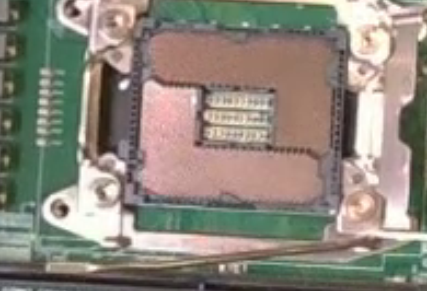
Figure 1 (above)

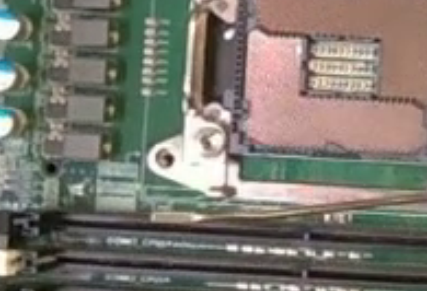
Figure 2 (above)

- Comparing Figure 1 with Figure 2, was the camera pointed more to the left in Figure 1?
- No
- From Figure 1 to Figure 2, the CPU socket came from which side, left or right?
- Left
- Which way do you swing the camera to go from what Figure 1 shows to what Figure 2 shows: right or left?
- Left
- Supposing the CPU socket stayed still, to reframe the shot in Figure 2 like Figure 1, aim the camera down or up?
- Up
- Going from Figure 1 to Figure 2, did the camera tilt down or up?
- Down
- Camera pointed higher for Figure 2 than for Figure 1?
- No
